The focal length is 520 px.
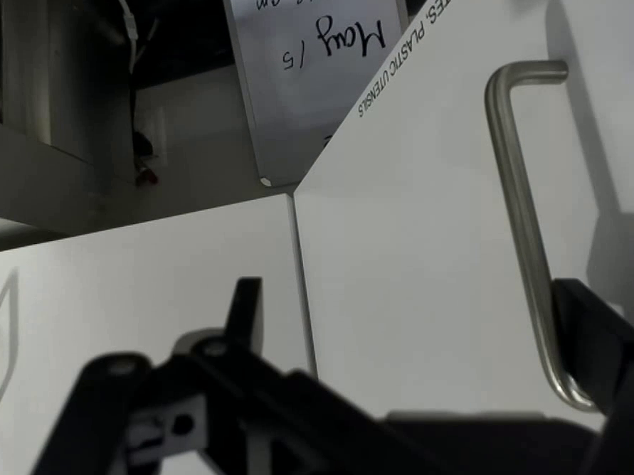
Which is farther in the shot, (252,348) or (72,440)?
(252,348)

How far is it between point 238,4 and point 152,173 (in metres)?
0.33

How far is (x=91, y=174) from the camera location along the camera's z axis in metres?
0.74

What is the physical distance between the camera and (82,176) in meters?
0.72

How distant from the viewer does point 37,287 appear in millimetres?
583

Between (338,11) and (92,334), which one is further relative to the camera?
(338,11)

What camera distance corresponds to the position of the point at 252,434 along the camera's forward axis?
0.309 feet

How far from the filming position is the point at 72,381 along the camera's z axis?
1.791 ft

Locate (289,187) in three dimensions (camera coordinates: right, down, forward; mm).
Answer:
(-47, -84, 872)

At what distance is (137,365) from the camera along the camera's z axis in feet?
0.35

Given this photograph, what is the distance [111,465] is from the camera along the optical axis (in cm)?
8.1

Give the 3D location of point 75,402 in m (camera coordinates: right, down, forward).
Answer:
(-0.045, 0.031, 0.096)

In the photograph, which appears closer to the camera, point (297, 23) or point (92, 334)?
point (92, 334)

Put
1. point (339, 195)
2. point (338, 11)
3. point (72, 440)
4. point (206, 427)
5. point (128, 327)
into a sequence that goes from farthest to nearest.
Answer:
1. point (338, 11)
2. point (128, 327)
3. point (339, 195)
4. point (206, 427)
5. point (72, 440)

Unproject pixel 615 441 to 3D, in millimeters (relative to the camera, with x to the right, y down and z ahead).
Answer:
(45, 31, 80)

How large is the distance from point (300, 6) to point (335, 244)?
529mm

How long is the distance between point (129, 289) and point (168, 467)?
183mm

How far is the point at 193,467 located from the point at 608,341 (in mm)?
450

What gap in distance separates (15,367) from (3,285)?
97 mm

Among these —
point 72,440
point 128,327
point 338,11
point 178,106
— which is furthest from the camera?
point 178,106

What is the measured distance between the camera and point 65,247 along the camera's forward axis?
0.58 metres

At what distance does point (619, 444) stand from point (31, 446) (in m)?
0.61

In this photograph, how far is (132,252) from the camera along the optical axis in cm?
55.7
